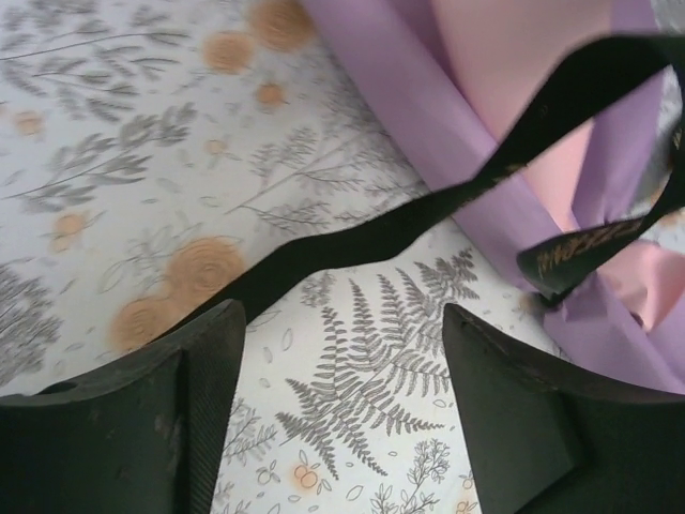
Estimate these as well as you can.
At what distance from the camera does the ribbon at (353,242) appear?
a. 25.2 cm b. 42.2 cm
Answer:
a
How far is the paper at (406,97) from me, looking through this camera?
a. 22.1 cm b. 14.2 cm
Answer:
a
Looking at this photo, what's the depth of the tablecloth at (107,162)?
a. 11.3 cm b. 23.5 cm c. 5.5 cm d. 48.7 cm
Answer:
b
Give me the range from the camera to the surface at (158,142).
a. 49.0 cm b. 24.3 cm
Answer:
b
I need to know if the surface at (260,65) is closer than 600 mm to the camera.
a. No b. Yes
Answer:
b
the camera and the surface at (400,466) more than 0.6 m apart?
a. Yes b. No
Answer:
b
